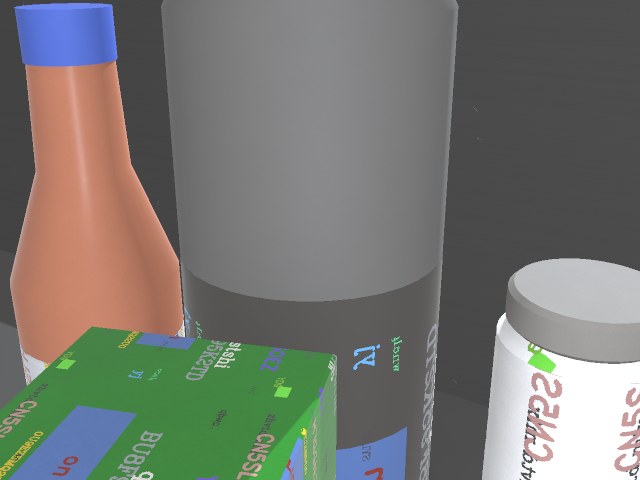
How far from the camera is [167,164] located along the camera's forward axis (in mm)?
837

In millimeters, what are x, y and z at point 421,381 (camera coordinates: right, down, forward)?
(33, 46, 239)

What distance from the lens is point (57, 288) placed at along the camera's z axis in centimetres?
24.4

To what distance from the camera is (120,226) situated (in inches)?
9.77

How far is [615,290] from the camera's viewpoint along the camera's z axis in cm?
26.0

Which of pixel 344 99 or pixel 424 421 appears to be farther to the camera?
pixel 424 421

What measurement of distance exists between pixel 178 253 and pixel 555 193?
45.4 cm

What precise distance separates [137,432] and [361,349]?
0.087 metres

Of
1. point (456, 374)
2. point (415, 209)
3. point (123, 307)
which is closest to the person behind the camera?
point (415, 209)

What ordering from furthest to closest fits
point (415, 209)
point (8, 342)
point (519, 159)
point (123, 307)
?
point (519, 159) → point (8, 342) → point (123, 307) → point (415, 209)

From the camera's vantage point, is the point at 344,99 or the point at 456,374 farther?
the point at 456,374

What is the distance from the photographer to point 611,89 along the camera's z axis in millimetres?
556

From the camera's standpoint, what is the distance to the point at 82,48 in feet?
0.754

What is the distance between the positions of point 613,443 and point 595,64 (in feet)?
1.259

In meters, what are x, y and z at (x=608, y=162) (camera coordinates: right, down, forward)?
(0.225, -0.061, 0.574)

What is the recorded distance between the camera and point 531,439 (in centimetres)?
26.0

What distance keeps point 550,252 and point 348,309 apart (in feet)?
1.484

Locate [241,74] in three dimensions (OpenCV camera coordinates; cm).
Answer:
(-2.0, -4.2, 18.8)

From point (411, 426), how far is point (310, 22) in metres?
0.134

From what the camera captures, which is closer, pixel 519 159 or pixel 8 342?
pixel 8 342

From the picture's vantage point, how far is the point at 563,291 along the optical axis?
26.0cm

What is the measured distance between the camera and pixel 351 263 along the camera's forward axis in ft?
0.674

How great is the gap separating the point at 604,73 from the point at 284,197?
437mm
